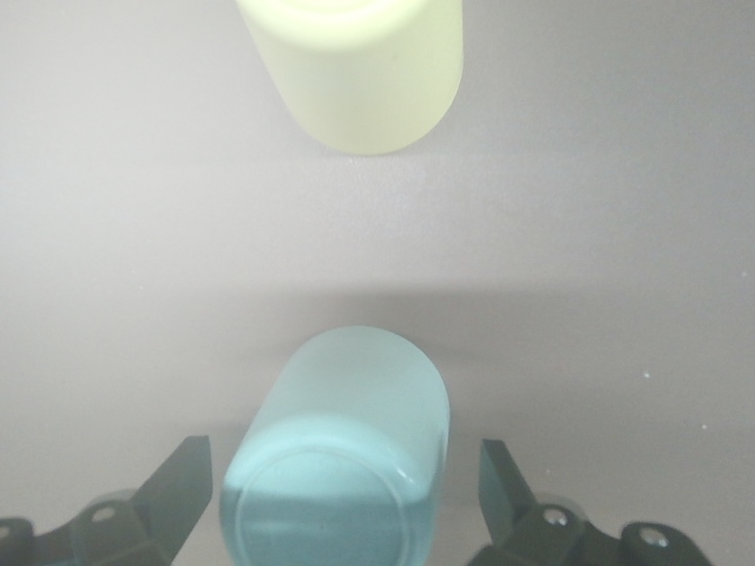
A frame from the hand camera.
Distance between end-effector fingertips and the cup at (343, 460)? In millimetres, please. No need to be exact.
That's about 57 millimetres.
